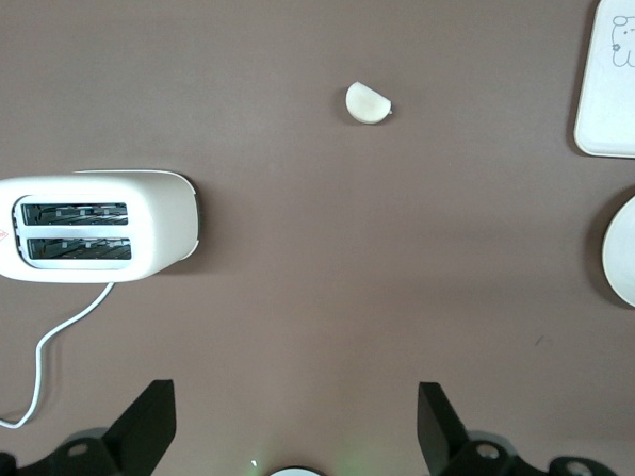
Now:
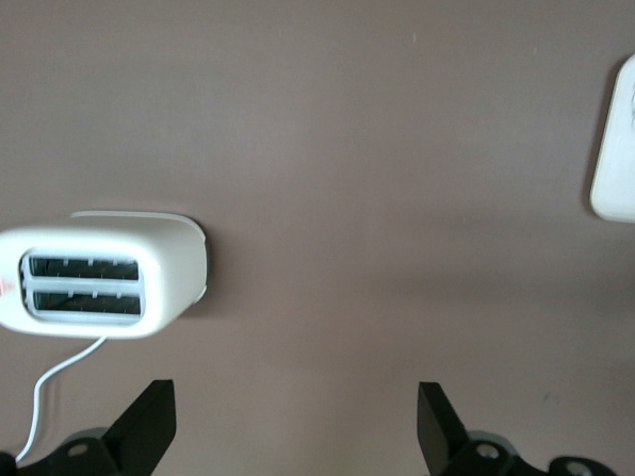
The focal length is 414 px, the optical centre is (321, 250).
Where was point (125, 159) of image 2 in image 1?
[114, 117]
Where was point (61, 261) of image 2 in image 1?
[54, 211]
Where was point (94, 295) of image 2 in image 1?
[87, 245]
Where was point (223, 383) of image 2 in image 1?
[219, 338]
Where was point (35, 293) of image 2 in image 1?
[29, 240]
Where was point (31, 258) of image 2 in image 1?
[23, 205]
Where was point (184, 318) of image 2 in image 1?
[178, 272]
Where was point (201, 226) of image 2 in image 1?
[191, 181]
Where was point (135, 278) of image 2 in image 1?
[125, 223]
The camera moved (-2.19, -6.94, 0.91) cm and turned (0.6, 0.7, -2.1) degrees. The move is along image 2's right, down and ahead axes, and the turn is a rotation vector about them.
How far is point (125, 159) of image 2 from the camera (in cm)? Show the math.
In image 1: (114, 117)
Lens distortion: small
Without the rotation = (114, 117) rotated by (-0.6, -0.7, 2.1) degrees = (113, 113)
Shift in y = 113 - 159 = -46 px
Pixels from centre = 113 - 250 = -137 px
Depth = (focal length · move down - pixels from centre · move ahead) / shift = (414 · (-6.94) - (-137) · 0.91) / (-46) = (-2873.16 - (-124.67)) / (-46) = -2748.49 / (-46) = 59.7 cm
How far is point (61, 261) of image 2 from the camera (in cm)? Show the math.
In image 1: (54, 211)
Lens distortion: small
Without the rotation = (54, 211) rotated by (-0.6, -0.7, 2.1) degrees = (49, 205)
Shift in y = 205 - 261 = -56 px
Pixels from centre = 205 - 250 = -45 px
Depth = (focal length · move down - pixels from centre · move ahead) / shift = (414 · (-6.94) - (-45) · 0.91) / (-56) = (-2873.16 - (-40.95)) / (-56) = -2832.21 / (-56) = 50.6 cm
